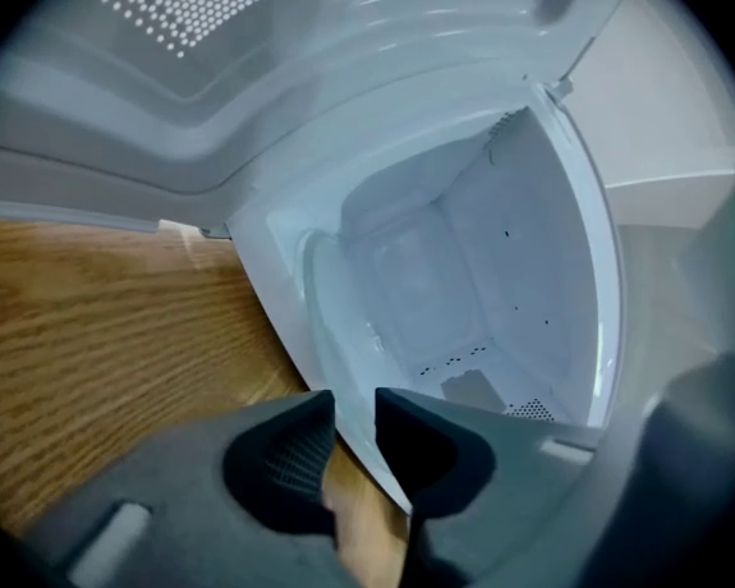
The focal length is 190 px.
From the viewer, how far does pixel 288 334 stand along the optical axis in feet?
0.34

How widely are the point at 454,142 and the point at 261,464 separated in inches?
7.68

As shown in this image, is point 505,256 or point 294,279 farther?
point 505,256

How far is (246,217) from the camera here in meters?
0.09

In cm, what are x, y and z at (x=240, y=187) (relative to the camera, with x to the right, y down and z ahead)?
(-5.9, -5.1, 7.3)

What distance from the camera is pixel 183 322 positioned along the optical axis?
0.226 feet

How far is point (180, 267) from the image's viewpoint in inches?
2.99

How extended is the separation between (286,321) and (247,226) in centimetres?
5.9

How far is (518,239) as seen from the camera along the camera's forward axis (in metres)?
0.17

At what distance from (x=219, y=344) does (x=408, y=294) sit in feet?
1.03

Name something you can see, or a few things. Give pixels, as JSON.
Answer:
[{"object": "glass turntable plate", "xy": [332, 332]}]

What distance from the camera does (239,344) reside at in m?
0.10

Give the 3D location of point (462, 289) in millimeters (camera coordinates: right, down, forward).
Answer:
(173, -9, 334)

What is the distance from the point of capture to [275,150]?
0.07 metres

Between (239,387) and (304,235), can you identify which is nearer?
(239,387)

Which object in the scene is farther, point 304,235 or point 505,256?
point 505,256

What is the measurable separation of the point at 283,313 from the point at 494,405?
0.883 ft

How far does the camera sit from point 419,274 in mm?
345
